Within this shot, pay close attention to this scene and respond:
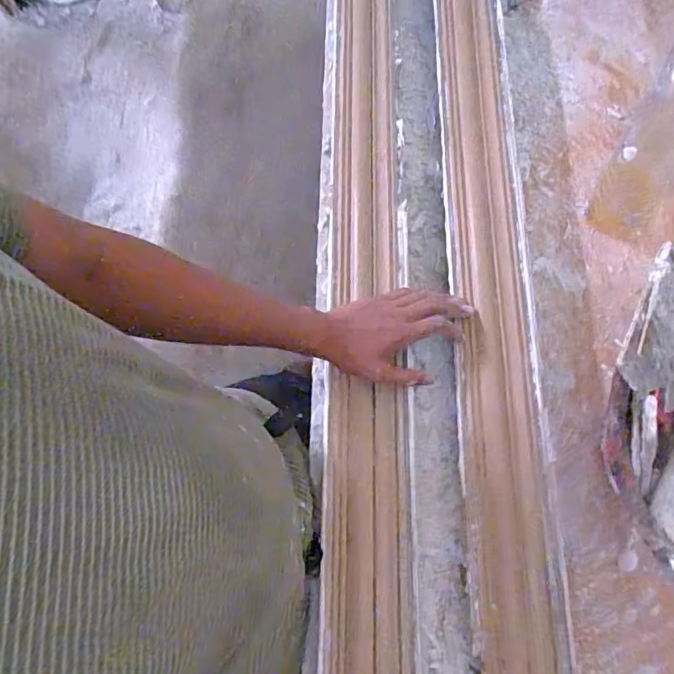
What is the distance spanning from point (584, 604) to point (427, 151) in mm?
590

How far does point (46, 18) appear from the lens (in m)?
1.992

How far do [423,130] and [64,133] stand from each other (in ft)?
5.986

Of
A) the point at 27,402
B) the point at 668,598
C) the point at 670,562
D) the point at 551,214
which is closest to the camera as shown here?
the point at 27,402

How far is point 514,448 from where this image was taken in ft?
1.799

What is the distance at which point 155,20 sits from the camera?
1.945m

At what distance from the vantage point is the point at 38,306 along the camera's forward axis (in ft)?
1.017

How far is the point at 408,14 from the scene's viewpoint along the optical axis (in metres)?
0.768

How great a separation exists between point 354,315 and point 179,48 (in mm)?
1904

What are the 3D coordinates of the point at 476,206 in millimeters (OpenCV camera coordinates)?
(186, -171, 630)

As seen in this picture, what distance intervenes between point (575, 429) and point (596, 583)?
0.532ft

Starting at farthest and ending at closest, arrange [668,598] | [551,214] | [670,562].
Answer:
1. [551,214]
2. [668,598]
3. [670,562]

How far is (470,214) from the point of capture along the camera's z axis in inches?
24.66

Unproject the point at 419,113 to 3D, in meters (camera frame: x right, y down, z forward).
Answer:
(0.128, -0.332, 0.717)

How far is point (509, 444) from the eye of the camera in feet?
1.809

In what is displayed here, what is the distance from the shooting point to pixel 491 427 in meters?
0.563

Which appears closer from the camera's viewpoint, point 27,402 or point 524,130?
point 27,402

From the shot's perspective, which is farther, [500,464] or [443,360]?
[443,360]

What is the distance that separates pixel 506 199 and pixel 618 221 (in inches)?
5.90

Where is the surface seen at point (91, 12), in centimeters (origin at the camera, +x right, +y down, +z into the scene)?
(-89.2, -122.9, 197.6)

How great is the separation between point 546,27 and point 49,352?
0.781m

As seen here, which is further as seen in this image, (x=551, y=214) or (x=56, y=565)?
(x=551, y=214)

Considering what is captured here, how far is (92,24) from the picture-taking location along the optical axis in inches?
78.55
